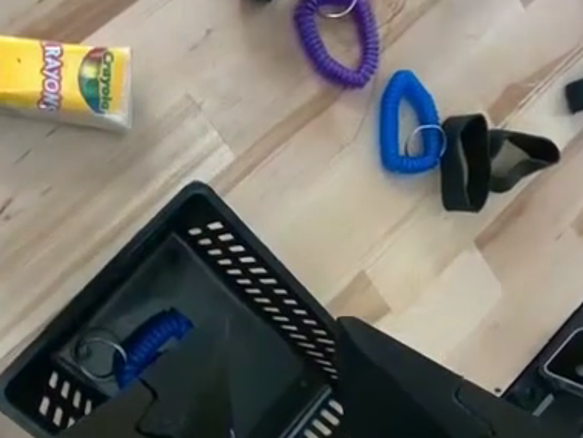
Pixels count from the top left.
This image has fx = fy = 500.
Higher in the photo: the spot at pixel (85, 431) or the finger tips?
The finger tips are higher in the photo.
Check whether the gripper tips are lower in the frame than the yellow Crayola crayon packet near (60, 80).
Yes.
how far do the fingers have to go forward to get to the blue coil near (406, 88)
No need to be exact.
That'd be 0.20 metres.
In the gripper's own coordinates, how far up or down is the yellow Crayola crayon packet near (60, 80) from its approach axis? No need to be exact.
Move 0.05 metres up.
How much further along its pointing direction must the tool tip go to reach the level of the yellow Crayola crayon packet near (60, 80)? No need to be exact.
Approximately 0.12 metres.
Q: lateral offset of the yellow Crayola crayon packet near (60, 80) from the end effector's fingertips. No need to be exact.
From here, 0.08 metres to the left.
